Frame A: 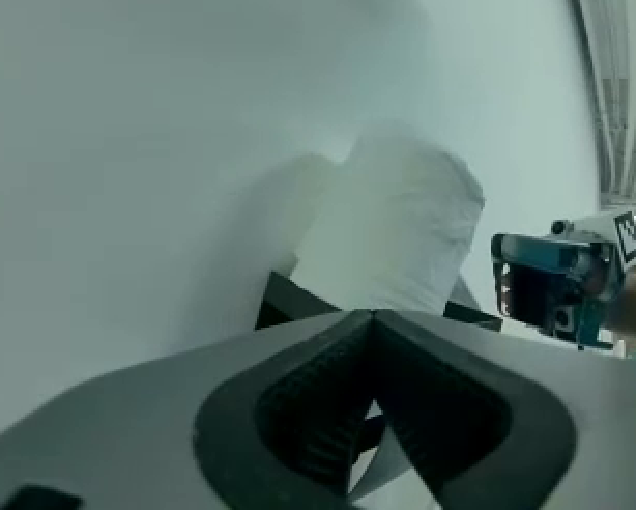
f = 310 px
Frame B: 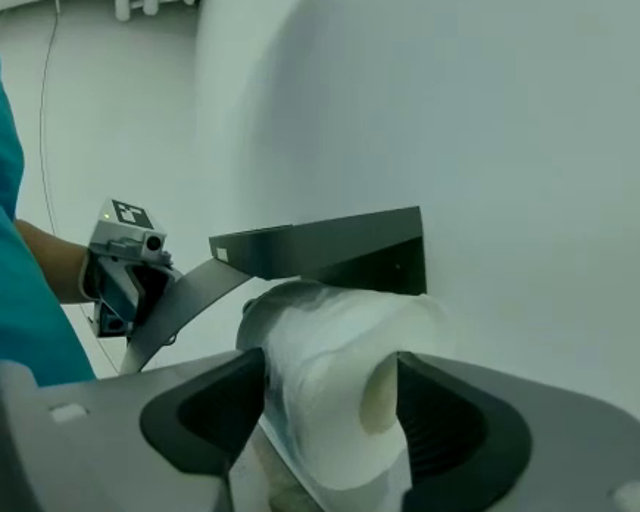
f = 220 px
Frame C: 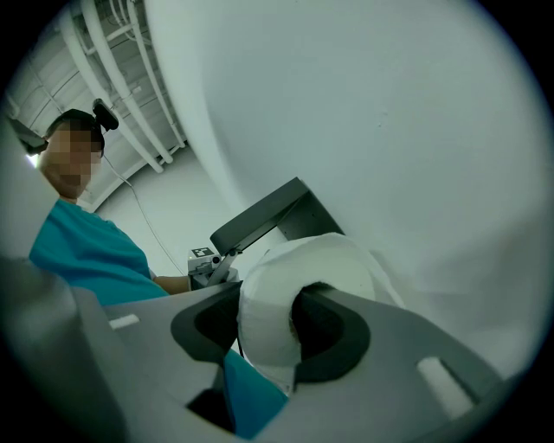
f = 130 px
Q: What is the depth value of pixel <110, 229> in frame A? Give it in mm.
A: 149 millimeters.
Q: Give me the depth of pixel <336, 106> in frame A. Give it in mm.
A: 216 millimeters.
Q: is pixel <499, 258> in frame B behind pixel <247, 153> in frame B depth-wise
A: No.
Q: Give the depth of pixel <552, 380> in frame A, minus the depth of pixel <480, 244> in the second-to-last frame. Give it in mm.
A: -54 millimeters.
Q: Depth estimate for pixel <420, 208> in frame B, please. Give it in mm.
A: 142 millimeters.
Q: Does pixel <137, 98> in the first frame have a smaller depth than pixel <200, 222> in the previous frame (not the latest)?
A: Yes.
